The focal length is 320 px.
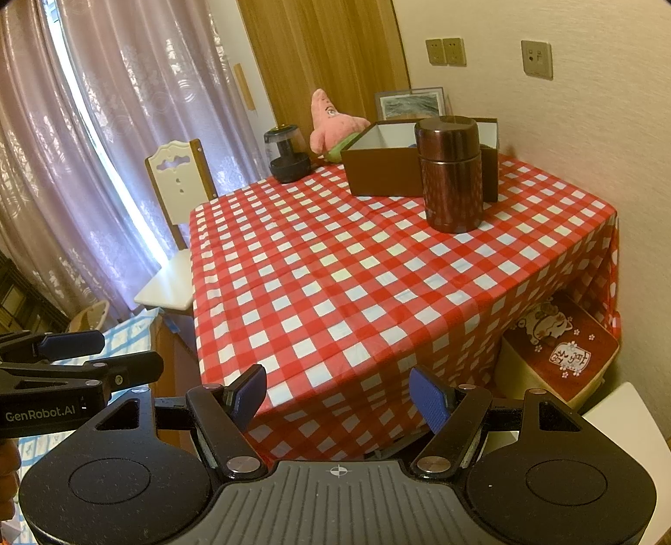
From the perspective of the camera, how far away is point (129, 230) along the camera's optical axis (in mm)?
1622

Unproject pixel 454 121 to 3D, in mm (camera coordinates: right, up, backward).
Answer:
(197, 255, -476)

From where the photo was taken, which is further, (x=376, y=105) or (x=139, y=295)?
(x=139, y=295)

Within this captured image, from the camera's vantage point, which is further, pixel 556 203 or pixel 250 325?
pixel 556 203

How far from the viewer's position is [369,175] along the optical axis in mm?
702

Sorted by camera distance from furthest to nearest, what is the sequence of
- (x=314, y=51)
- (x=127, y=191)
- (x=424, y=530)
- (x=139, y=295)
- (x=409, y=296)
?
(x=127, y=191) > (x=139, y=295) > (x=314, y=51) > (x=409, y=296) > (x=424, y=530)

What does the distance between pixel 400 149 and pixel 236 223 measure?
0.448m

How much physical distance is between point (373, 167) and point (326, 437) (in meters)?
0.543

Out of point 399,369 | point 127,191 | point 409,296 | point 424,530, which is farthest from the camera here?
point 127,191

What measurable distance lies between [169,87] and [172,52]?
0.202m

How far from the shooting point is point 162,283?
1.349 metres

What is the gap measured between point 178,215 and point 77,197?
743 mm

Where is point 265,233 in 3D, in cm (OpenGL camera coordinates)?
(-15.8, 8.9, -72.5)

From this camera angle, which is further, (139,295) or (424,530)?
(139,295)

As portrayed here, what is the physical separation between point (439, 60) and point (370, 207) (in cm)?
58.9

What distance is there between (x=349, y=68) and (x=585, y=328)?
3.326 feet

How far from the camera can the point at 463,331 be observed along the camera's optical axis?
430 mm

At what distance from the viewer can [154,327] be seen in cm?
105.2

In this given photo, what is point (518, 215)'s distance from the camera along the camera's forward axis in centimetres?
55.3

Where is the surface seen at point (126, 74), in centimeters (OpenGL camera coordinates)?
(-108.9, 106.0, -120.3)

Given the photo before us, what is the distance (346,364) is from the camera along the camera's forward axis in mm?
396

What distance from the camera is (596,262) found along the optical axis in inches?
22.10

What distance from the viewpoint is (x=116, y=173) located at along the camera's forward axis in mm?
1457
